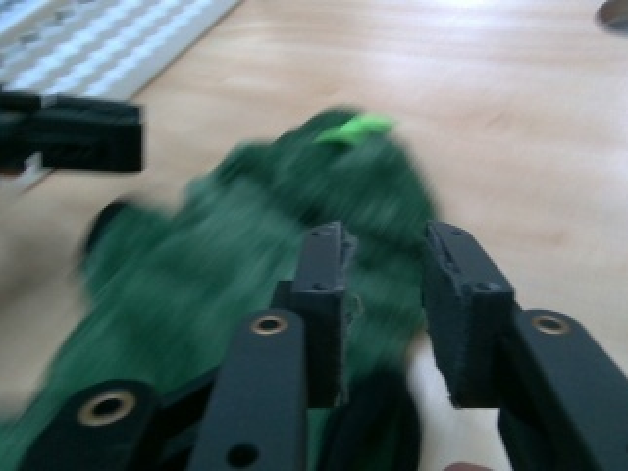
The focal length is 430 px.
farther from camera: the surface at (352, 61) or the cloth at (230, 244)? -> The surface at (352, 61)
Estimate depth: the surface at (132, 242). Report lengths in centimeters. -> Approximately 19.8 cm
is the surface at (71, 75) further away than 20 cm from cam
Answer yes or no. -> Yes
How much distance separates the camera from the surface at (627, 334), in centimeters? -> Approximately 13.0 cm
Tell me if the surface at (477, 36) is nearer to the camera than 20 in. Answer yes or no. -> Yes
